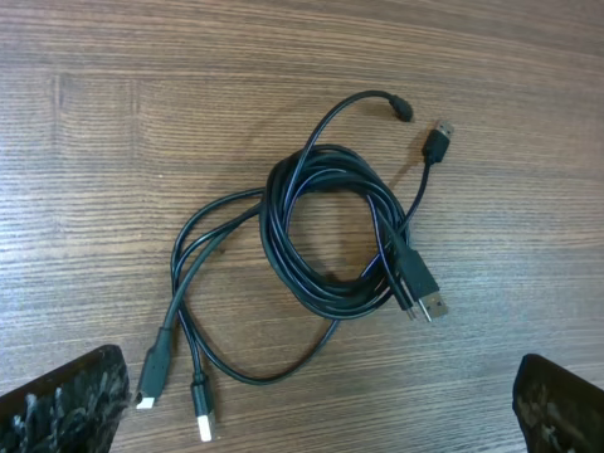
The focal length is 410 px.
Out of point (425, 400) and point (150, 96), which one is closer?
point (150, 96)

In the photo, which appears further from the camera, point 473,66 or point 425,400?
point 473,66

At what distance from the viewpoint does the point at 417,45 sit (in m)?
0.266

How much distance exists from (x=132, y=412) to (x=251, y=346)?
6.5cm

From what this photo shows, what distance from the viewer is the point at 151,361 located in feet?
0.671

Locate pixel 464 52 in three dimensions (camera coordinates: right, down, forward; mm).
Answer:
(113, -121, 275)

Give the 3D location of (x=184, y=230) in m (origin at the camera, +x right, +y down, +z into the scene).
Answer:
(-0.061, 0.002, 0.218)

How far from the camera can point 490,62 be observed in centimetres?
28.0

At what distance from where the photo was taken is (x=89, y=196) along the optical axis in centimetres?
21.2

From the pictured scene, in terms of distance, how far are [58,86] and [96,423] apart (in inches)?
7.35

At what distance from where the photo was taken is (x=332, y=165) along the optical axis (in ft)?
0.733

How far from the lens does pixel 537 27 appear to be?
0.963 feet

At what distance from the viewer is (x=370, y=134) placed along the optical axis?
0.827 feet

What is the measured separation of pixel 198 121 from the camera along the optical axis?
228 mm

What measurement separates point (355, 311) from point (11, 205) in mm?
176

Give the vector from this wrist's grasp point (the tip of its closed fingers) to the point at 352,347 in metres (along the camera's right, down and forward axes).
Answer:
(0.025, 0.037, 0.142)

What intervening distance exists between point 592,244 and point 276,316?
240 mm

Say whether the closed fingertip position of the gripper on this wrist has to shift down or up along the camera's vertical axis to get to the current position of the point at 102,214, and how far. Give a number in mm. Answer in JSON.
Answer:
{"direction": "up", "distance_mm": 40}

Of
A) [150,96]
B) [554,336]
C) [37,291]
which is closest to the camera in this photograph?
[37,291]

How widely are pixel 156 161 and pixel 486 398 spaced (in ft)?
0.810

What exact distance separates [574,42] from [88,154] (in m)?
0.348

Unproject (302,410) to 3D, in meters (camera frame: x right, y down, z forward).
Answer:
(0.001, 0.103, 0.227)

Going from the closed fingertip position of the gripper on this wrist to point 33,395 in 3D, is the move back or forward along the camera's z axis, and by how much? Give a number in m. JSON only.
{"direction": "back", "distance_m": 0.025}

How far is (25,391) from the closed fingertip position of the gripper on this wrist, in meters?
0.057

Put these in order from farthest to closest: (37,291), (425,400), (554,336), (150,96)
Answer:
(554,336) → (425,400) → (150,96) → (37,291)

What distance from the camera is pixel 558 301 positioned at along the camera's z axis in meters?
0.276

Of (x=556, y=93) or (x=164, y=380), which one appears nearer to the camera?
(x=164, y=380)
